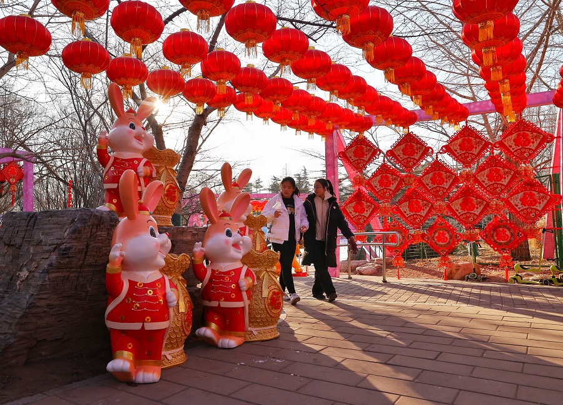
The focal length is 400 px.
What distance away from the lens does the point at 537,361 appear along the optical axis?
309 cm

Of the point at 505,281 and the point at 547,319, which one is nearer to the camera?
the point at 547,319

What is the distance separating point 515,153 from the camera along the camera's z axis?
859 centimetres

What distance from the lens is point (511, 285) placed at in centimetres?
784

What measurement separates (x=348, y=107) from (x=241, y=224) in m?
4.42

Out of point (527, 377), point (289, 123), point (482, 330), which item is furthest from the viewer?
point (289, 123)

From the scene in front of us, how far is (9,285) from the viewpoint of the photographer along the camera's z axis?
9.82 ft

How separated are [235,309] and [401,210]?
6755 mm

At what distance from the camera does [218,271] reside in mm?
3652

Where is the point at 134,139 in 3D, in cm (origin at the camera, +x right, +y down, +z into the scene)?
(-152, -65, 415)

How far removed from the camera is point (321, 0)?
422 cm

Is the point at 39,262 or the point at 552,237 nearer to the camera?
the point at 39,262

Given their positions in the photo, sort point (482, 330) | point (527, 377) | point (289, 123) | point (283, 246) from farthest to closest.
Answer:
point (289, 123)
point (283, 246)
point (482, 330)
point (527, 377)

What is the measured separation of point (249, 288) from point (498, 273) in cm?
950

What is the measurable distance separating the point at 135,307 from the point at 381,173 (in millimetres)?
7825

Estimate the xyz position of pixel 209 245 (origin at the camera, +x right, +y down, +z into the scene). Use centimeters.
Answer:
(-67, 39, 369)

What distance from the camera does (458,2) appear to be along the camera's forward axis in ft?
13.4

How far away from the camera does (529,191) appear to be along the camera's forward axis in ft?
27.9

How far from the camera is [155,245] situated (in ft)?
9.42

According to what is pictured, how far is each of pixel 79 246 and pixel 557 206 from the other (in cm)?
942

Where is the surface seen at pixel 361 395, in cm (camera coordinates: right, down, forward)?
(50, 120, 250)

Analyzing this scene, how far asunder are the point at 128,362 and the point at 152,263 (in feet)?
2.21

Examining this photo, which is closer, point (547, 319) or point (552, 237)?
point (547, 319)
